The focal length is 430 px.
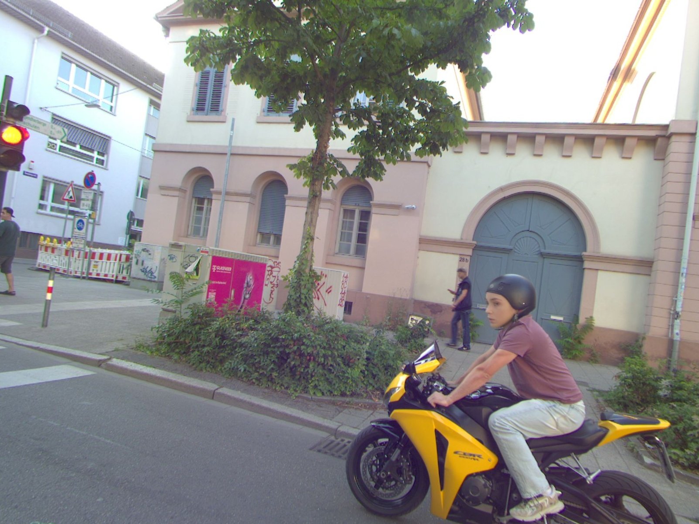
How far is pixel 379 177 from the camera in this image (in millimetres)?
8551

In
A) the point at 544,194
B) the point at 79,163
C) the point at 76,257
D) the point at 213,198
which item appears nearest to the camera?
the point at 544,194

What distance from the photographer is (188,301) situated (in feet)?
20.6

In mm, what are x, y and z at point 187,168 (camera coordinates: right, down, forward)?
(-5187, -2881, 14195)

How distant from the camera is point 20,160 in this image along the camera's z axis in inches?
306

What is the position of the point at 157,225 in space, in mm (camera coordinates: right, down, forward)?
(-6252, -1131, 14451)

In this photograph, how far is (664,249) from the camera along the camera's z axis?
9.22 metres

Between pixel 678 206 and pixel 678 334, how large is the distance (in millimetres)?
2697

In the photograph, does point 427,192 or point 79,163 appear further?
point 79,163

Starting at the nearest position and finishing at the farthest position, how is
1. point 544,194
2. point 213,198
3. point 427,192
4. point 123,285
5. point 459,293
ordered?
point 459,293, point 544,194, point 427,192, point 213,198, point 123,285

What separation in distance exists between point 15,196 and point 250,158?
15.1m

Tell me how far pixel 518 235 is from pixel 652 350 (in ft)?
12.8

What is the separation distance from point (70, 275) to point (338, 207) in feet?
34.7

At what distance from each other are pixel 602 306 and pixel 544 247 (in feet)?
6.28

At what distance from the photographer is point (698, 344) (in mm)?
8783

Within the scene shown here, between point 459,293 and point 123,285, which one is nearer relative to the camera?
point 459,293

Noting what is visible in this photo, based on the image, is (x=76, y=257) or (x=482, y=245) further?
(x=76, y=257)

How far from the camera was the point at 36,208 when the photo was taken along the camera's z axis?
22228 millimetres

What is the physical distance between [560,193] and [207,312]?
8.73m

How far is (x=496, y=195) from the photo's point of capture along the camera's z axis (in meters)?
11.0

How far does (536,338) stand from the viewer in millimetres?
2480

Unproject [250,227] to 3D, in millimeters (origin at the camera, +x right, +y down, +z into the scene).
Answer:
(-3011, -1026, 13442)

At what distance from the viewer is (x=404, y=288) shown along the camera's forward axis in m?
11.3
